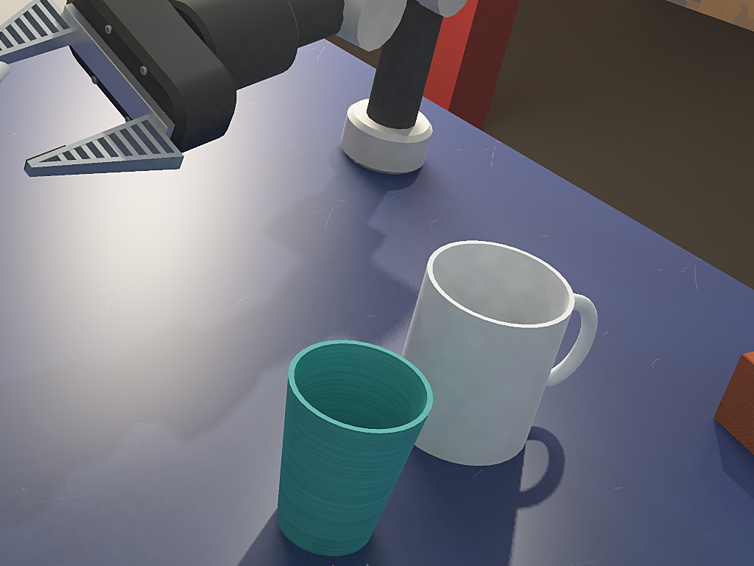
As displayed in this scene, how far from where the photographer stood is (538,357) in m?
0.813

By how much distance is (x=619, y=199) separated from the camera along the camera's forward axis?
2571mm

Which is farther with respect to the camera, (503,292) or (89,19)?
(503,292)

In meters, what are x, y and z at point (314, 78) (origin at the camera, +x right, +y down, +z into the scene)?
(-0.055, -0.180, 1.247)

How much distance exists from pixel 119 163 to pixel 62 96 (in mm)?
373

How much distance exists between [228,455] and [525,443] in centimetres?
18.9

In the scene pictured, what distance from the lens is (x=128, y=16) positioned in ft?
2.633

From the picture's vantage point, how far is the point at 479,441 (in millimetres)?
837

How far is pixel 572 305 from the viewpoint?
0.824 meters

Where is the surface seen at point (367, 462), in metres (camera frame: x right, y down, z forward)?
(-0.005, 0.090, 0.711)

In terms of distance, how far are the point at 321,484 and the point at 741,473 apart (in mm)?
314

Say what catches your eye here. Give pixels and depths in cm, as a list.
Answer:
- mug (489, 354): 80.2 cm

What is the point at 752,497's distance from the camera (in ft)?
2.890

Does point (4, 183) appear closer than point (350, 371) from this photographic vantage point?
No

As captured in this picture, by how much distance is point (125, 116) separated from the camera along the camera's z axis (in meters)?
0.824

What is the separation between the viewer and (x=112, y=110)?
3.663ft

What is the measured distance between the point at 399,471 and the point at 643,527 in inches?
7.12

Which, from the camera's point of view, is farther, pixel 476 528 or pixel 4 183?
pixel 4 183
